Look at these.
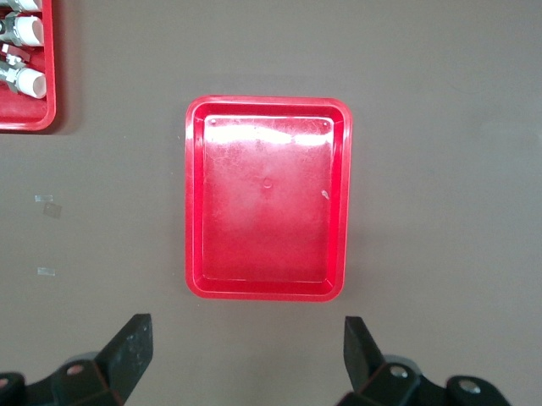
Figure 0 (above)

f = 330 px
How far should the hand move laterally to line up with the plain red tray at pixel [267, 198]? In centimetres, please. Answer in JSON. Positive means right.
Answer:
{"right_cm": 0.4}
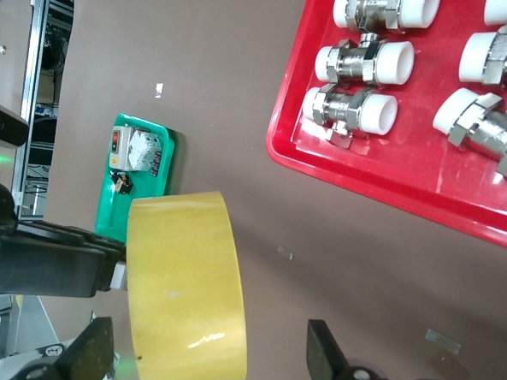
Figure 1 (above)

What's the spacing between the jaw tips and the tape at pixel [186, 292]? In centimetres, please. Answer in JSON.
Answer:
{"value_cm": 2.3}
